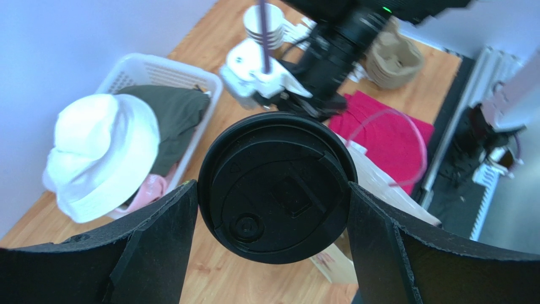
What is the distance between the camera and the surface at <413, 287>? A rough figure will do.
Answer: 3 in
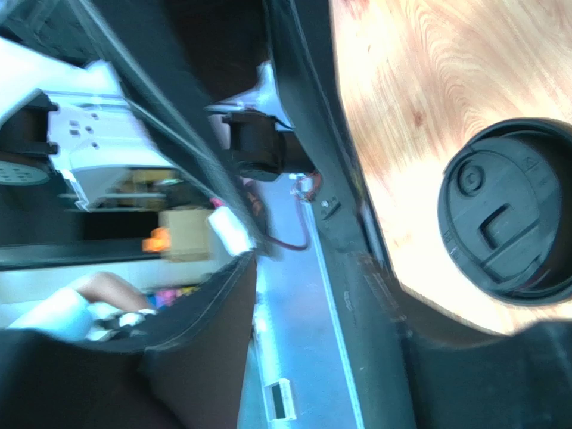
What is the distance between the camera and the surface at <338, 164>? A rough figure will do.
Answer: 5 in
